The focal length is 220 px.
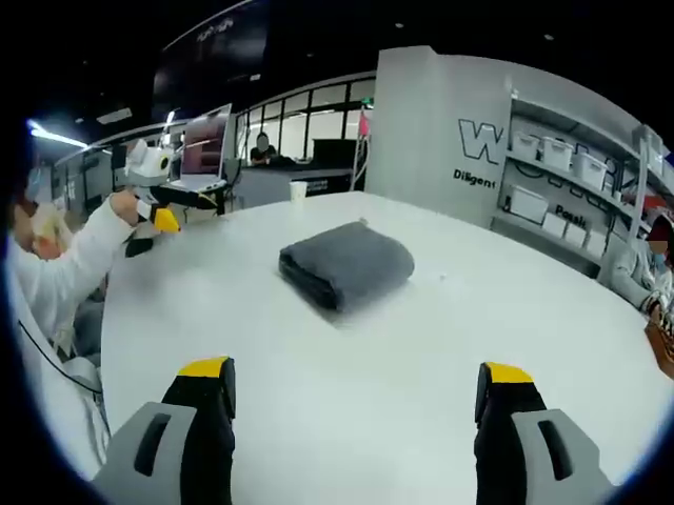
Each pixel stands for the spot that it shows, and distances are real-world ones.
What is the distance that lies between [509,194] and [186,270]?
249.1 centimetres

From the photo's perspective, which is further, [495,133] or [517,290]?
[495,133]

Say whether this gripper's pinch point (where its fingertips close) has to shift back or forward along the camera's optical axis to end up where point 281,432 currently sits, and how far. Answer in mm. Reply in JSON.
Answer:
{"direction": "forward", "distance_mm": 26}

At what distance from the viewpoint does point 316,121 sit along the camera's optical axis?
3.81 m

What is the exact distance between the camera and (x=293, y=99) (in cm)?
390.5

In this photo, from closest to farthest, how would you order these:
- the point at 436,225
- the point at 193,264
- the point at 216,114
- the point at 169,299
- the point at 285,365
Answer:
the point at 285,365 < the point at 169,299 < the point at 193,264 < the point at 216,114 < the point at 436,225

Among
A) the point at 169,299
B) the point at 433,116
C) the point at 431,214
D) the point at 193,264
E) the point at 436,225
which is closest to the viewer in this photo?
the point at 169,299

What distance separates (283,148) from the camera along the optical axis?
4632mm

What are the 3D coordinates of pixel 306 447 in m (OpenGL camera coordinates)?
(-0.038, -0.164, -0.145)

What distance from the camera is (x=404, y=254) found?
0.38 m

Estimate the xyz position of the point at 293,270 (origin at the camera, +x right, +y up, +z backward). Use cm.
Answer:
(-9.1, -1.3, -35.2)

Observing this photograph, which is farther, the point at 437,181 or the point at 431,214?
the point at 437,181

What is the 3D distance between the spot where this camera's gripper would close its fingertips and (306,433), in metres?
0.12

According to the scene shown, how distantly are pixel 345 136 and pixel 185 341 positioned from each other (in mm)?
4107

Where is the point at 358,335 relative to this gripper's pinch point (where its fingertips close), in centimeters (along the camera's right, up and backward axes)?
(0.0, -3.9, -15.5)

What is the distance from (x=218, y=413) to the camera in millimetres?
60

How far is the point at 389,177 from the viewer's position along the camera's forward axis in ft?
8.87

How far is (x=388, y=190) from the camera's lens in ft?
9.16

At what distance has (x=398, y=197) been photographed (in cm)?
276.6

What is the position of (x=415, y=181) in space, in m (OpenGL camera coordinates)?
(0.817, 1.018, -2.562)

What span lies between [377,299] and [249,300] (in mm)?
205

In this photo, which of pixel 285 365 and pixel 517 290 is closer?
pixel 285 365

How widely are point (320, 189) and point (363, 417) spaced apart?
2.61 metres

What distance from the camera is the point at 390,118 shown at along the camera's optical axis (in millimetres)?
2348

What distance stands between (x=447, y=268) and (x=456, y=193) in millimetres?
2277

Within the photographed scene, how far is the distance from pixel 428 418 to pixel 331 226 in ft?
1.82

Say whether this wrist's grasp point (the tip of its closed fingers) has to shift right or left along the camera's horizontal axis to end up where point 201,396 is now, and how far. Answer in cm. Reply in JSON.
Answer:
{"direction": "left", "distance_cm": 7.1}
